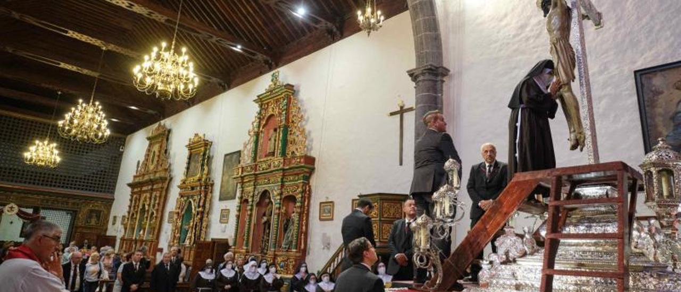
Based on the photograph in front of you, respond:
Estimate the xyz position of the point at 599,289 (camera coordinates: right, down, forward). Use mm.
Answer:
(1307, 722, 2277)

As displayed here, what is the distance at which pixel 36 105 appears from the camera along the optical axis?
20750 millimetres

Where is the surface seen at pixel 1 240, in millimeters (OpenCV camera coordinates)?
(-16193, 4483, 21578)

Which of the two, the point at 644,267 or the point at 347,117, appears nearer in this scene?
the point at 644,267

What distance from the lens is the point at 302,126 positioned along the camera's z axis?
1177 centimetres

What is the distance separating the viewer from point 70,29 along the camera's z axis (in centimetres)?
1400

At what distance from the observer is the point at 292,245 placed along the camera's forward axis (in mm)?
10609

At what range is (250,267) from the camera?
9297 mm

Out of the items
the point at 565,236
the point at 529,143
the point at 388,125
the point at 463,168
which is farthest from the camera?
the point at 388,125

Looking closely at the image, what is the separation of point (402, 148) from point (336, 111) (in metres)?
2.55

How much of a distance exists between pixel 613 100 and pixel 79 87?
19.0 meters

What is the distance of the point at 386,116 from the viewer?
943 centimetres

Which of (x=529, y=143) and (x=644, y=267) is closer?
(x=644, y=267)

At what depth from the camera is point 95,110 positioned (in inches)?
517

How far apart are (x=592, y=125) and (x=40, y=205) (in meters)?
22.3

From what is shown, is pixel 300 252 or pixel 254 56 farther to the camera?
pixel 254 56

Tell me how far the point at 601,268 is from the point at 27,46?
1765cm

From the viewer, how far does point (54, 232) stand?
3084mm

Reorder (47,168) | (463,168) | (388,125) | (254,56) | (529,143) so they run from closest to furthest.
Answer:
(529,143) < (463,168) < (388,125) < (254,56) < (47,168)

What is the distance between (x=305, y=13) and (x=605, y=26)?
6.50m

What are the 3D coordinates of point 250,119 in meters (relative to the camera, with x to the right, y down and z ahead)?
(-2.76, -0.81, 13.84)

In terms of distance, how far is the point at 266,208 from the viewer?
39.5 ft

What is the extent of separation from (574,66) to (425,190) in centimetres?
183
